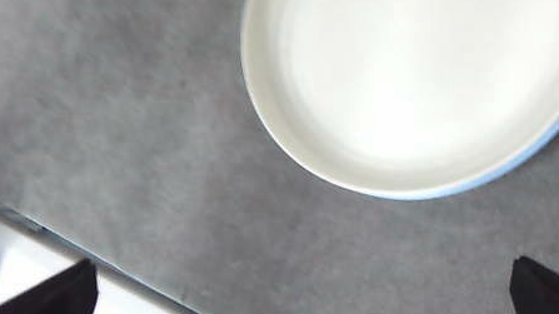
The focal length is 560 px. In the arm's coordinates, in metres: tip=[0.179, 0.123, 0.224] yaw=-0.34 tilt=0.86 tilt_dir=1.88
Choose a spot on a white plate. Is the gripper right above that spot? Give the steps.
White plate: pixel (425, 30)
Going straight down, the gripper lands at: (535, 295)
Gap right in the image ≈ -0.041 m
Gap up in the image ≈ 0.150 m
Image right, in the arm's axes = (cos(yaw), sin(yaw)) = (cos(-0.34), sin(-0.34)) = (0.943, -0.333)
Image up, in the arm's axes = (-sin(yaw), cos(yaw)) = (0.333, 0.943)
Move = gap right × image right + gap up × image up = -0.041 × (0.943, -0.333) + 0.150 × (0.333, 0.943) = (0.011, 0.155) m
Target = tip + move = (0.179, 0.123) + (0.011, 0.155) = (0.190, 0.278) m
Distance to move = √(0.011² + 0.155²) = 0.155 m
Lined up (within 0.02 m)? 0.155 ≥ 0.02, so no
